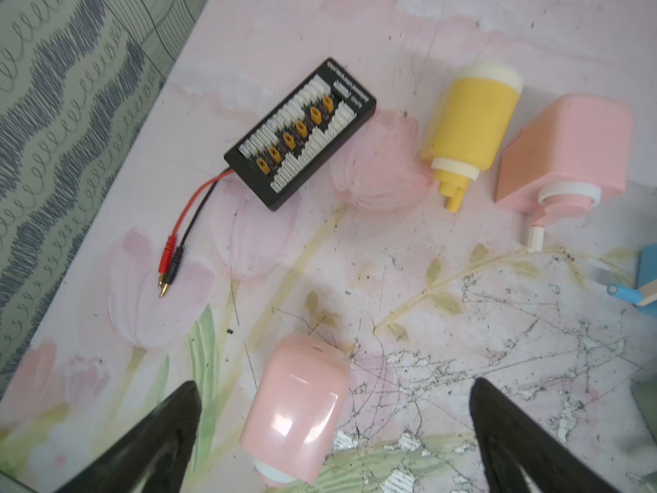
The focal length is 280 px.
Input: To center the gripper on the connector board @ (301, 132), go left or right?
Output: left
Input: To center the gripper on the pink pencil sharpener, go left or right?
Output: left
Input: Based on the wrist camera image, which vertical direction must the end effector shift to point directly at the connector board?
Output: up
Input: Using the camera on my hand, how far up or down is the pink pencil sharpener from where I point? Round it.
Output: down by 7cm
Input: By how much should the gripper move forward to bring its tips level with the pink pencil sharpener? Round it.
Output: approximately 4cm
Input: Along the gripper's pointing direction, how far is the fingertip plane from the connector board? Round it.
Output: approximately 21cm
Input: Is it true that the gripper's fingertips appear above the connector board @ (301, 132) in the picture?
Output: no
